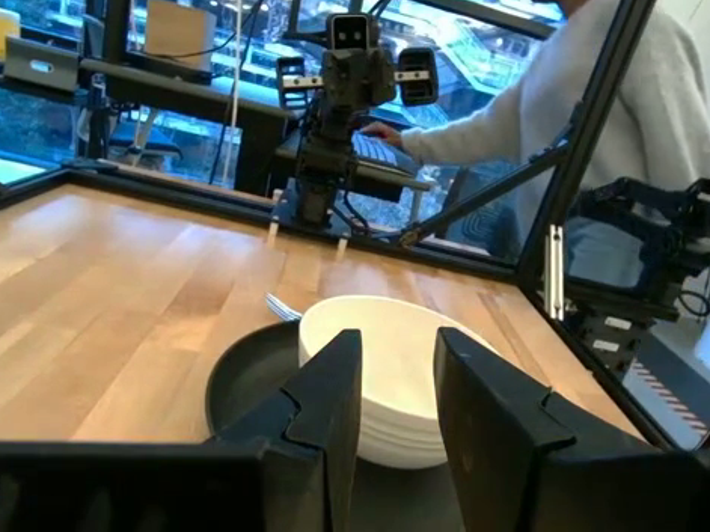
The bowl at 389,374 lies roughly 265 millimetres from the fingertips.
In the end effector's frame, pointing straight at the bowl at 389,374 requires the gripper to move down.
